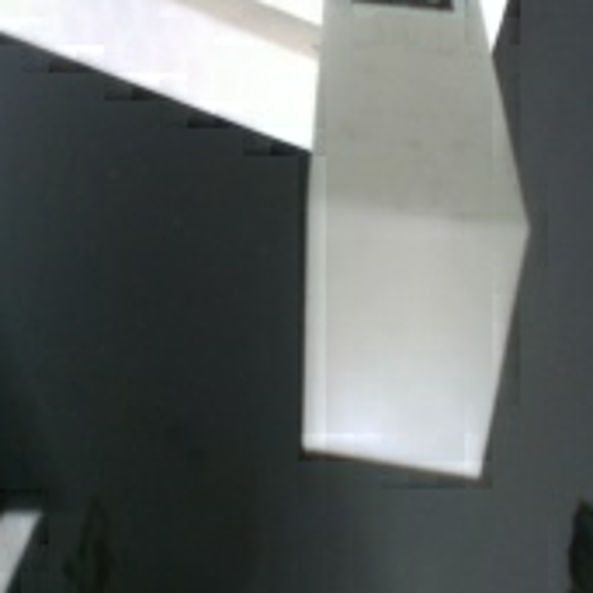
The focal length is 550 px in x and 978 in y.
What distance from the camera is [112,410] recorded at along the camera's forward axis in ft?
0.92

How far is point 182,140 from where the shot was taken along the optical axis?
8.93 inches

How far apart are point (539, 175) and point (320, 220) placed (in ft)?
0.64

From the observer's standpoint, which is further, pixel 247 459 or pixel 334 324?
pixel 247 459

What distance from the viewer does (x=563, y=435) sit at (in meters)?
0.30

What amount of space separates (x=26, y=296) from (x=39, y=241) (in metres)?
0.02

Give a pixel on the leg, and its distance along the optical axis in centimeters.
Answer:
(414, 227), 7.7 centimeters

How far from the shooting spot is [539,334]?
275mm

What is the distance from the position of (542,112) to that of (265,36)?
0.12 metres

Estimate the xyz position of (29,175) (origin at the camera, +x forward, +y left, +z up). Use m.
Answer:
(0.230, 0.111, 0.029)

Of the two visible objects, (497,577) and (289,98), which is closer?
(289,98)

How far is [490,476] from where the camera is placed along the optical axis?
1.024 feet

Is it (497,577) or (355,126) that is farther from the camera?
(497,577)

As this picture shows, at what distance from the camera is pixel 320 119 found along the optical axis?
0.09 m

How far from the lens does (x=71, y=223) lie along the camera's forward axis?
0.24m

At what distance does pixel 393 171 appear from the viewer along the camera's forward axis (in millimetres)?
81

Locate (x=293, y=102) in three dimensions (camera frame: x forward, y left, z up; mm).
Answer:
(192, 1, 39)

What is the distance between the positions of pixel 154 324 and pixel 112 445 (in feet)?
0.18
